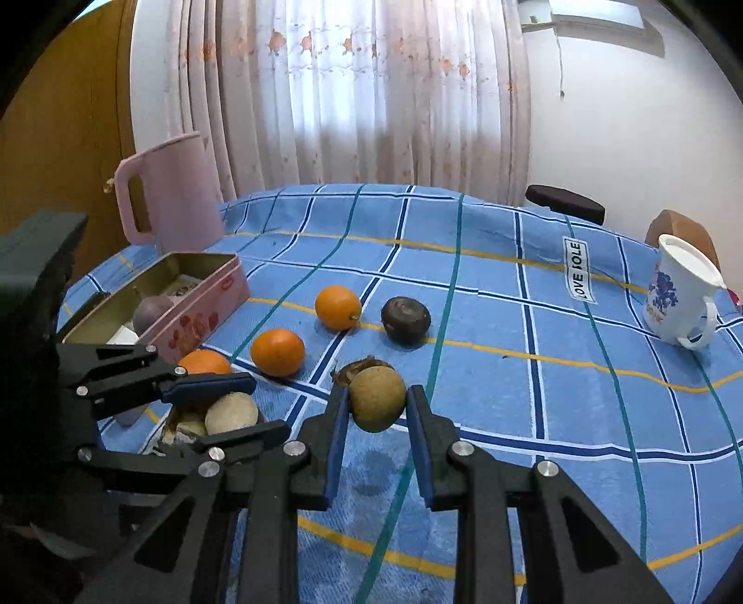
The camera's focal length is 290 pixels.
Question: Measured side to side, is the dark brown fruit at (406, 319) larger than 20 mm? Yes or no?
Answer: yes

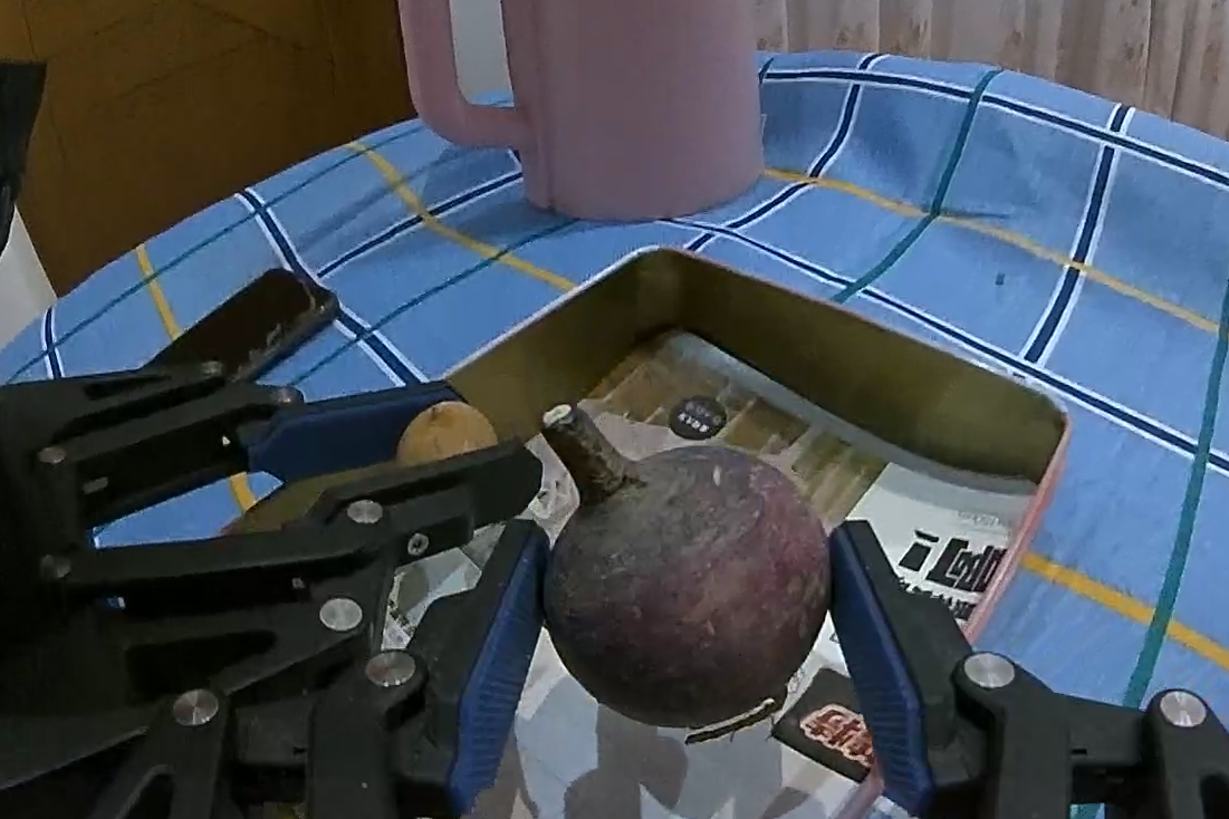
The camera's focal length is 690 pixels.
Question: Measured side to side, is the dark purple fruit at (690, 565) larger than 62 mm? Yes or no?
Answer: no

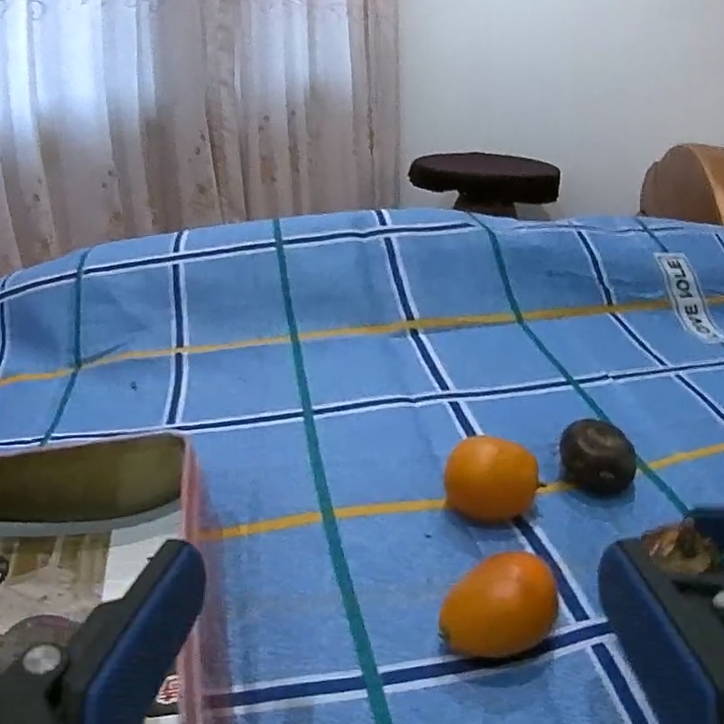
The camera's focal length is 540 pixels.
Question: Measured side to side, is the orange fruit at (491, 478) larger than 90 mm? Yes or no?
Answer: no

